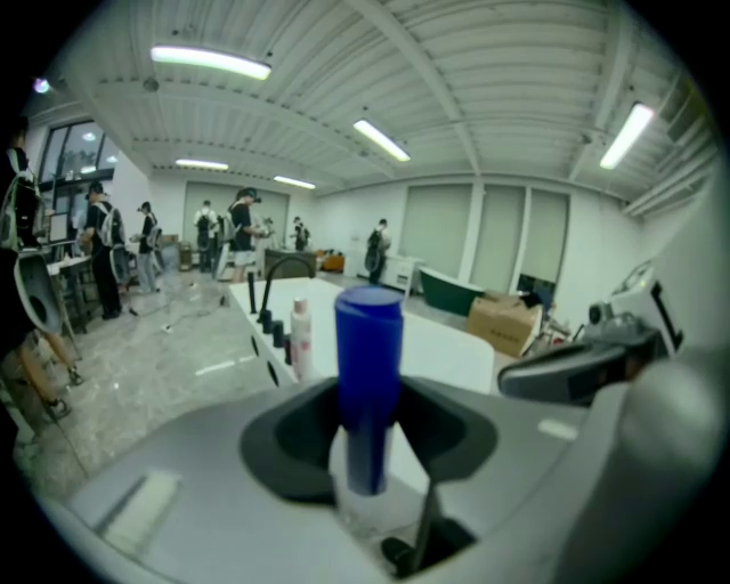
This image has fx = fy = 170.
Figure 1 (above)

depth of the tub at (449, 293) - 9.1 feet.
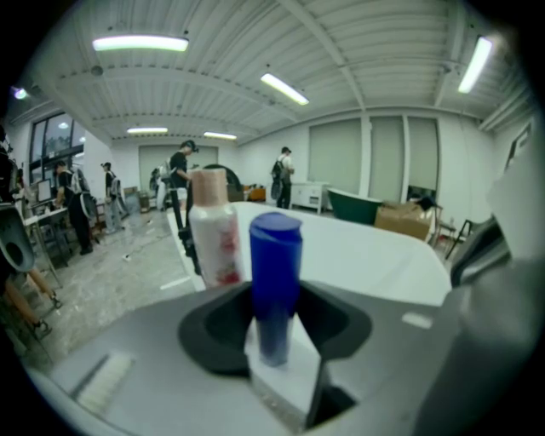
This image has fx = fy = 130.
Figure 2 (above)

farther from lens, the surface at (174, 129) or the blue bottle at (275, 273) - The surface at (174, 129).
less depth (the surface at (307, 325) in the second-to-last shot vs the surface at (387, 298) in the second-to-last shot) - The surface at (387, 298) in the second-to-last shot.
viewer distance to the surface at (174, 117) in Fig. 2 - 8.5 feet.
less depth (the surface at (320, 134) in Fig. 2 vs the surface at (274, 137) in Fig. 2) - The surface at (320, 134) in Fig. 2.
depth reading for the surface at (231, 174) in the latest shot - 1.5 feet.
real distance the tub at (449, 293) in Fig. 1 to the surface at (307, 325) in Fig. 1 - 9.4 feet.
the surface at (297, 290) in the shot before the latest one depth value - 3.9 feet.
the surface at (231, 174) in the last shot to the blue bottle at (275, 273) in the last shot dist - 1.5 feet.
